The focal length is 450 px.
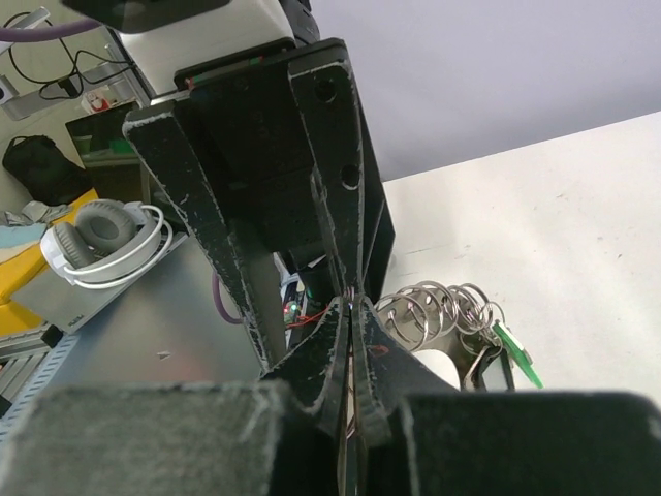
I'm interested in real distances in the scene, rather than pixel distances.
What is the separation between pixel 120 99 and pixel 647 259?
0.76 meters

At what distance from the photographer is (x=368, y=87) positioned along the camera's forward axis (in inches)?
28.46

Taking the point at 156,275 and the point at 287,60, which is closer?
the point at 287,60

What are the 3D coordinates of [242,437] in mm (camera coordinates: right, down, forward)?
(-6, 13, 31)

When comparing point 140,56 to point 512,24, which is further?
point 512,24

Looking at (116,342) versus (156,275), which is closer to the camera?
(116,342)

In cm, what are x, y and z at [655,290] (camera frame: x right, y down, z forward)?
(30.5, 4.0, 39.8)

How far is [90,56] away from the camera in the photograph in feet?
2.24

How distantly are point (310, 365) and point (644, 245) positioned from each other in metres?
0.49

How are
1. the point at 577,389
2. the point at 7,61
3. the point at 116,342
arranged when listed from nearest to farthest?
the point at 577,389
the point at 116,342
the point at 7,61

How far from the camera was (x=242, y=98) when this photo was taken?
16.1cm

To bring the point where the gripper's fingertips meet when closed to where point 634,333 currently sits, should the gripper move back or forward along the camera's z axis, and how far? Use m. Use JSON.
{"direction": "forward", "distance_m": 0.223}

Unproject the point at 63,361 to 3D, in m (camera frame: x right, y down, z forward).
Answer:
(-0.378, 0.161, 0.650)

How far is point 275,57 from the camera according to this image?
15.6 centimetres

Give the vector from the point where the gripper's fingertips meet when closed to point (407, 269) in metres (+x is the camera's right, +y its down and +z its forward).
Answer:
(0.088, 0.007, 0.397)

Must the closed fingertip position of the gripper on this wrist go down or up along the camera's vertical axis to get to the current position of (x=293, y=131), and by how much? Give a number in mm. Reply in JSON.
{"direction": "up", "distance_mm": 62}

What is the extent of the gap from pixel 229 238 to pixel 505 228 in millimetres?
452

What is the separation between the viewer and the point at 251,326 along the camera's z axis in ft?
0.59

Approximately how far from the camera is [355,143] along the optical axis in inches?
5.94

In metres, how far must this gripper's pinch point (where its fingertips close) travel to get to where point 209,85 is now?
0.09

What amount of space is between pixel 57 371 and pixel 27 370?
0.06 meters

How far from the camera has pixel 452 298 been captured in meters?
0.47

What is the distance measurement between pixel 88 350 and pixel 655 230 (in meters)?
0.74

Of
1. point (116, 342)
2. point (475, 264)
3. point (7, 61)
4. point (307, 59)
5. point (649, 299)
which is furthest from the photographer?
point (7, 61)

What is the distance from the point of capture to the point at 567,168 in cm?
59.8

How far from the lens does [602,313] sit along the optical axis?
399mm

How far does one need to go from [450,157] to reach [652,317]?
18.53 inches
